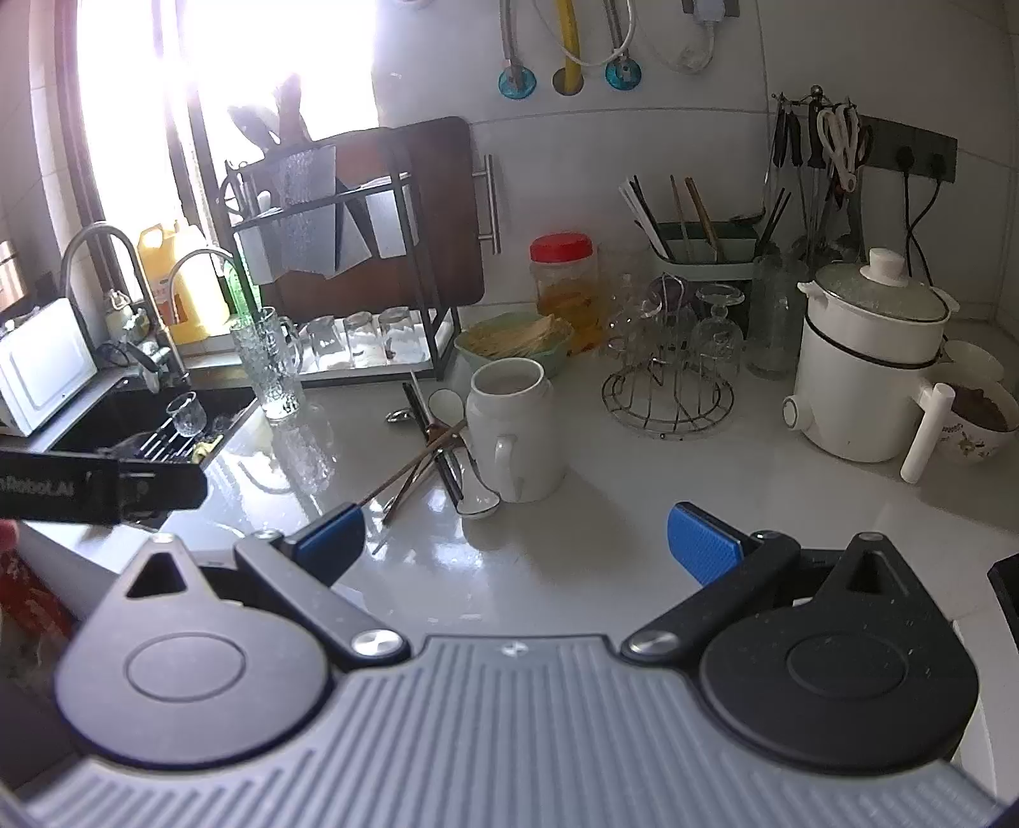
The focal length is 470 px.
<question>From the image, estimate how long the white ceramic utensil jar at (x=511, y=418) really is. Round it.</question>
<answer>14 cm</answer>
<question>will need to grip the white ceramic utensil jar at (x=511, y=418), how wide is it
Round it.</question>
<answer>8 cm</answer>
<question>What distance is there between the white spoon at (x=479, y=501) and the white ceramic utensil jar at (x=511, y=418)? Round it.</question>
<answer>10 cm</answer>
